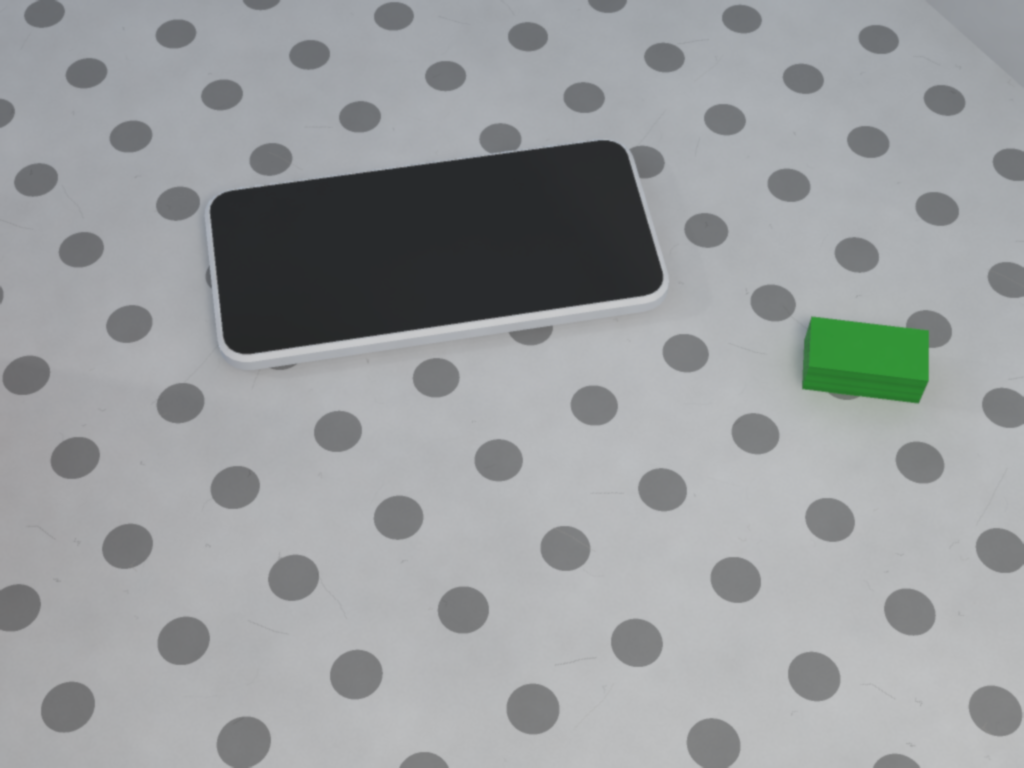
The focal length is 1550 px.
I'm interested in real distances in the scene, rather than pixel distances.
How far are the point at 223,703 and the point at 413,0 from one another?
0.298 meters

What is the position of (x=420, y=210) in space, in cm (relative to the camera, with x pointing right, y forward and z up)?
(-3.3, 55.3, 6.2)

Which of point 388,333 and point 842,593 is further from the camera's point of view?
point 388,333

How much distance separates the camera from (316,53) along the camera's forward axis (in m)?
0.605

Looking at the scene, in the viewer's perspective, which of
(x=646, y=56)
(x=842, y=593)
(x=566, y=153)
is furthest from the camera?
(x=646, y=56)

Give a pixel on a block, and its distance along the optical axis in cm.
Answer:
(866, 360), 51.4 cm

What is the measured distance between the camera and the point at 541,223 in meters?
0.551

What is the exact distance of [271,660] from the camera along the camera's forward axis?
0.470 m

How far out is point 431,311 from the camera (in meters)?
0.530

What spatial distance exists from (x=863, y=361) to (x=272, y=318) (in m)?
0.199

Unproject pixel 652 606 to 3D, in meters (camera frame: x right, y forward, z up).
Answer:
(0.044, 0.481, -0.069)

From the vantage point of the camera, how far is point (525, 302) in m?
0.532

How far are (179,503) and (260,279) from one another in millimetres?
86

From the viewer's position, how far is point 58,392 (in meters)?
0.521

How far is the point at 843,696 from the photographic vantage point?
46.6cm

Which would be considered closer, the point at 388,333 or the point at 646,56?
the point at 388,333

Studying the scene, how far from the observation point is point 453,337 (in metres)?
0.530

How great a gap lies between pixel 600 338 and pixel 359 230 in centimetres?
9.4
